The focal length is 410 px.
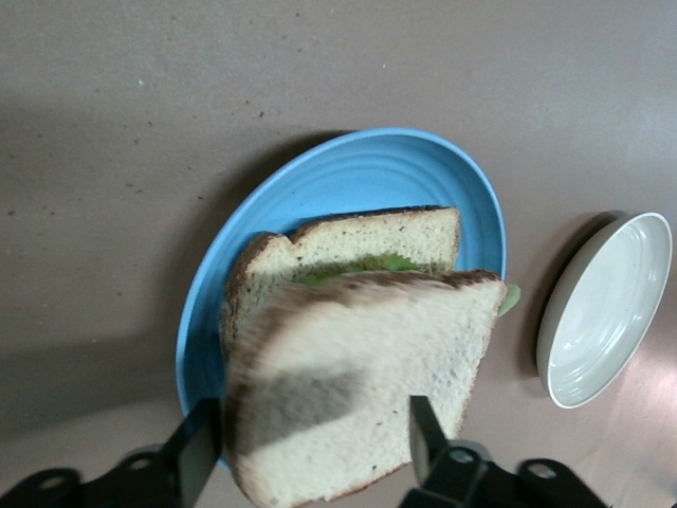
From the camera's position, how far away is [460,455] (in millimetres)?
110

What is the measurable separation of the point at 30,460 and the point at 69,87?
5.89 inches

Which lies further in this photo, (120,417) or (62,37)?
(120,417)

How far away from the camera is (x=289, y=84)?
0.177 metres

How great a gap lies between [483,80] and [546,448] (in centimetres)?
42.8

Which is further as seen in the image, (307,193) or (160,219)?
(307,193)

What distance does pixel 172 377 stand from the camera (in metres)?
0.192

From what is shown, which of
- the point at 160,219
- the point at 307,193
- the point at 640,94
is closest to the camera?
the point at 160,219

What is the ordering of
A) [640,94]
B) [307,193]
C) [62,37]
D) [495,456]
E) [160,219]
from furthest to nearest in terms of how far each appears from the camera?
[495,456], [640,94], [307,193], [160,219], [62,37]

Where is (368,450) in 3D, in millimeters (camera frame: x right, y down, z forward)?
(12, 87, 185)

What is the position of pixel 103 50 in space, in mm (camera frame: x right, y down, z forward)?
(-82, -71, 139)

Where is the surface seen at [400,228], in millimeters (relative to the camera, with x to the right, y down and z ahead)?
(30, -16, 214)

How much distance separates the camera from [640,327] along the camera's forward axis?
17.49 inches

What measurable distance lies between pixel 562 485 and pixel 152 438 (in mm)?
178

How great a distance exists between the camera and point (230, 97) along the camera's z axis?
0.544 ft

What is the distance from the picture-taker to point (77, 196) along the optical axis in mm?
148

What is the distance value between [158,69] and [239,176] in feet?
0.164

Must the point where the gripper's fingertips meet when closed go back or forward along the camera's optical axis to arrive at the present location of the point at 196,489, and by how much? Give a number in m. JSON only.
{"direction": "back", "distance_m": 0.037}

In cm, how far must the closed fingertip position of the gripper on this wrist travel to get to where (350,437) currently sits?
2.4

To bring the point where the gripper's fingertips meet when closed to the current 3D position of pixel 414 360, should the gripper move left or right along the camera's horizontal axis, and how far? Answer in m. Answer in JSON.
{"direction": "right", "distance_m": 0.042}

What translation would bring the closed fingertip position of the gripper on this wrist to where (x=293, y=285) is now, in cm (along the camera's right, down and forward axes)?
(-0.9, -5.1, 0.1)

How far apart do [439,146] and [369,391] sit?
11.8 centimetres

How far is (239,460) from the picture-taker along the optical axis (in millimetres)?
151

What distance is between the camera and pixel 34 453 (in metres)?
0.169

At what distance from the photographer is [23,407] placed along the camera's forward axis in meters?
0.161

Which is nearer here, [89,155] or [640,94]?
[89,155]

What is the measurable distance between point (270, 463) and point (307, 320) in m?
0.060
